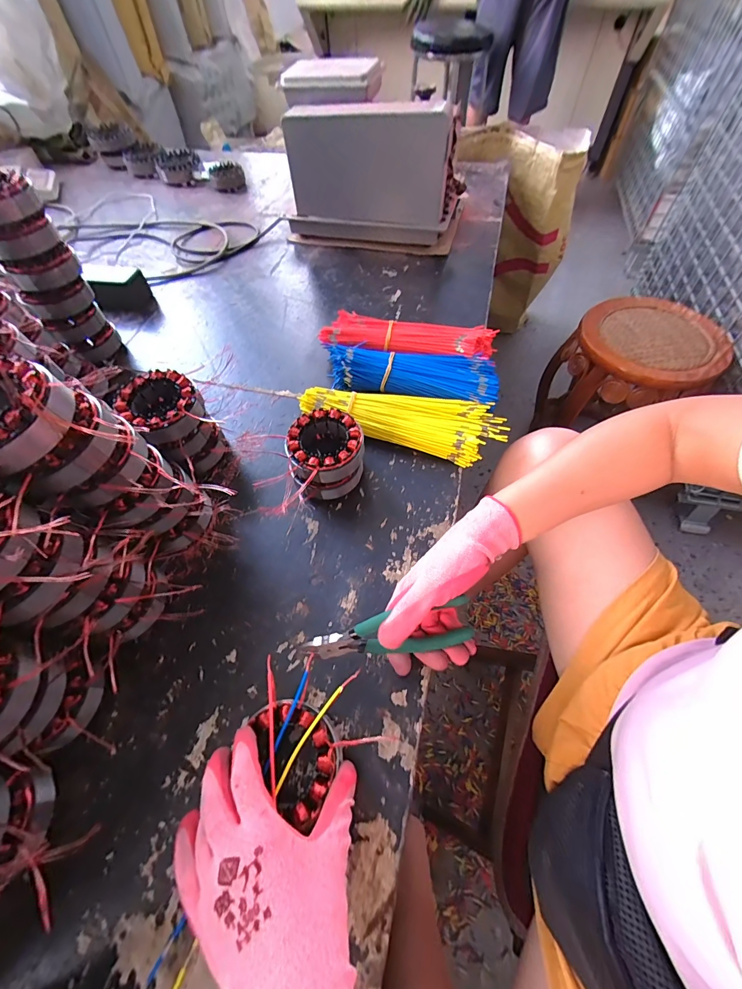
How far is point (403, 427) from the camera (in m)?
0.48
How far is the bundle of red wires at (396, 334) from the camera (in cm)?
58.5
